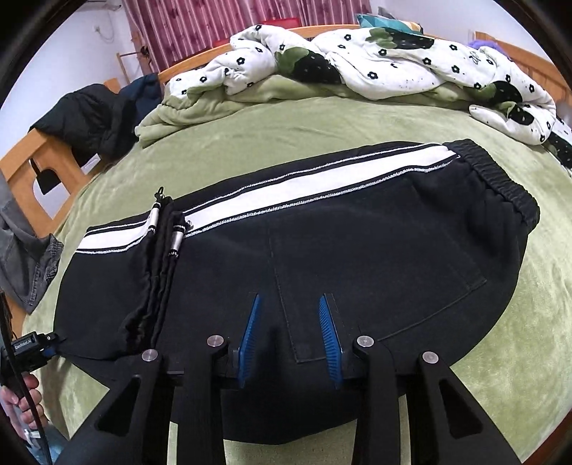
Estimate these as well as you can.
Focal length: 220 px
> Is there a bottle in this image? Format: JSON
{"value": false}
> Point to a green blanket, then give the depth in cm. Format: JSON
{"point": [200, 107], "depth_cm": 55.2}
